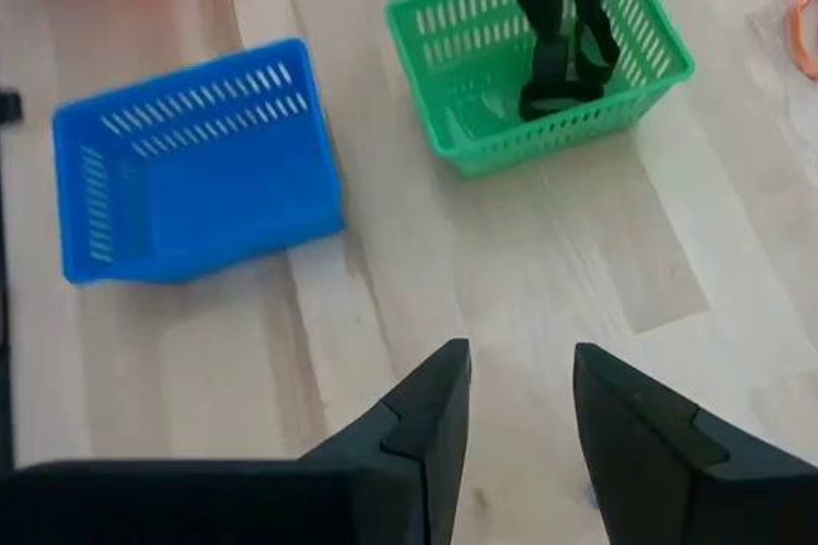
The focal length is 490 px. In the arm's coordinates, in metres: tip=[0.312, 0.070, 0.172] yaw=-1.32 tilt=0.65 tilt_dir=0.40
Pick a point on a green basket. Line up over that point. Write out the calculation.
Green basket: at (465, 38)
Going straight down, the gripper lands at: (532, 394)
Gap right in the picture ≈ -0.037 m
Gap up in the picture ≈ 0.230 m
Picture right, in the arm's axes = (cos(yaw), sin(yaw)) = (cos(-1.32), sin(-1.32)) = (0.248, -0.969)
Picture up, in the arm's axes = (-sin(yaw), cos(yaw)) = (0.969, 0.248)
Move = gap right × picture right + gap up × picture up = -0.037 × (0.248, -0.969) + 0.230 × (0.969, 0.248) = (0.214, 0.093) m
Goal = tip + move = (0.312, 0.070) + (0.214, 0.093) = (0.526, 0.163) m
Distance to move = √(0.214² + 0.093²) = 0.233 m
Lined up to begin with (within 0.02 m)? 0.233 ≥ 0.02, so no
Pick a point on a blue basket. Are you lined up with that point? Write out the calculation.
Blue basket: at (199, 180)
Going straight down, the gripper lands at: (532, 394)
Gap right in the picture ≈ -0.218 m
Gap up in the picture ≈ 0.140 m
Picture right, in the arm's axes = (cos(yaw), sin(yaw)) = (cos(-1.32), sin(-1.32)) = (0.248, -0.969)
Picture up, in the arm's axes = (-sin(yaw), cos(yaw)) = (0.969, 0.248)
Move = gap right × picture right + gap up × picture up = -0.218 × (0.248, -0.969) + 0.140 × (0.969, 0.248) = (0.082, 0.246) m
Goal = tip + move = (0.312, 0.070) + (0.082, 0.246) = (0.394, 0.316) m
Distance to move = √(0.082² + 0.246²) = 0.259 m
Lined up (within 0.02 m)? 0.259 ≥ 0.02, so no
